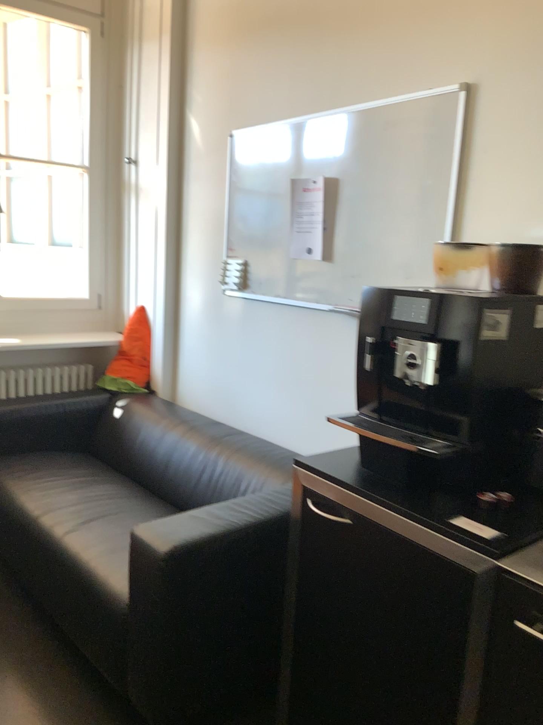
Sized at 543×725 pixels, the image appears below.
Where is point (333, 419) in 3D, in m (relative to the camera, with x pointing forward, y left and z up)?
(1.56, -0.16, -0.15)

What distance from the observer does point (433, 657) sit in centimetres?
123

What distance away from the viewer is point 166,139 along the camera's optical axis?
119 inches

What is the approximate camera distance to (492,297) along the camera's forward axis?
1.34 meters

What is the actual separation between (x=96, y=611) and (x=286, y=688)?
0.63 m

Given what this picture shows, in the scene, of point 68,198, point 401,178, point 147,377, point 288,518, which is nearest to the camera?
point 288,518

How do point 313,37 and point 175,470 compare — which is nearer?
point 313,37

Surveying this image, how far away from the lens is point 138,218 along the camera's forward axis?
341 centimetres

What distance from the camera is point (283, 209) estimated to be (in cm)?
239

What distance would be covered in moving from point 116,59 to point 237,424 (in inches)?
86.2

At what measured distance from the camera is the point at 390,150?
6.40ft

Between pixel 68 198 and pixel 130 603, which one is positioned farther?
pixel 68 198

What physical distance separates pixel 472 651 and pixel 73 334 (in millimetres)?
2846

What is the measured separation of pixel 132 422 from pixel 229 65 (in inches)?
65.9

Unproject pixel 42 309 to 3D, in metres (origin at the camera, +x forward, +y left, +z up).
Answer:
(3.37, 1.29, 0.29)

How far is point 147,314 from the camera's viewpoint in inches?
129

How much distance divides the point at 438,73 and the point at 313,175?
0.58 metres

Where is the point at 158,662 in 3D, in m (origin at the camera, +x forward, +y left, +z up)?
(1.62, 0.31, -0.81)

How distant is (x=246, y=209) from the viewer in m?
2.58

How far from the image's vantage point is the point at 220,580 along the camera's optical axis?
169cm

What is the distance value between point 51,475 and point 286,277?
1300mm

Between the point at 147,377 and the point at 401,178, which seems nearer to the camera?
the point at 401,178

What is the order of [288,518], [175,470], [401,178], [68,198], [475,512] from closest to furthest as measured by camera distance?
1. [475,512]
2. [288,518]
3. [401,178]
4. [175,470]
5. [68,198]
